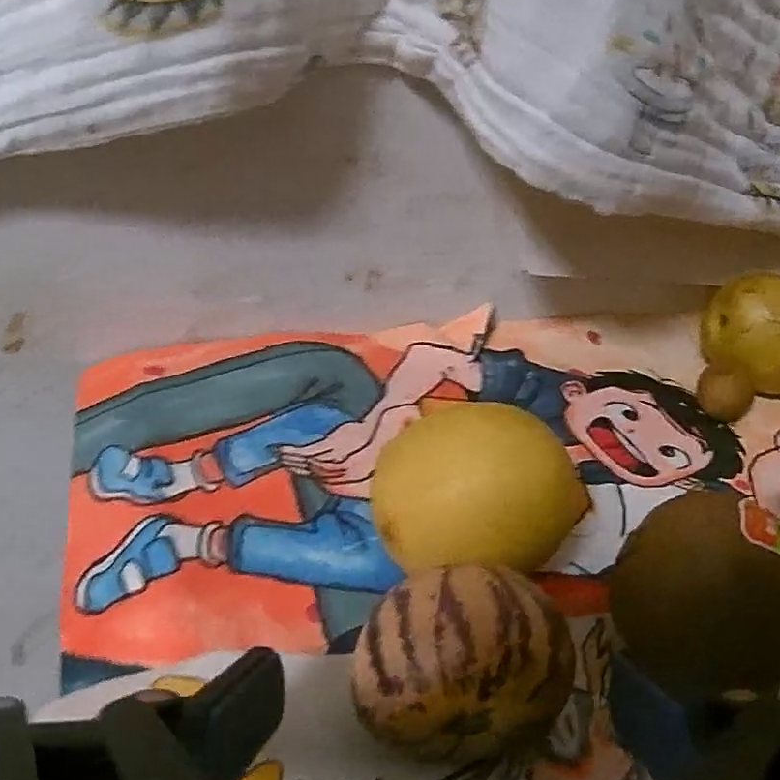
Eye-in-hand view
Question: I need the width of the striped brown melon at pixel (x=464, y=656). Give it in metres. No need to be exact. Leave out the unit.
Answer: 0.05

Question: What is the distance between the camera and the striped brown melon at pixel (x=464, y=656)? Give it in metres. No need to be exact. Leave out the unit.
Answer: 0.15

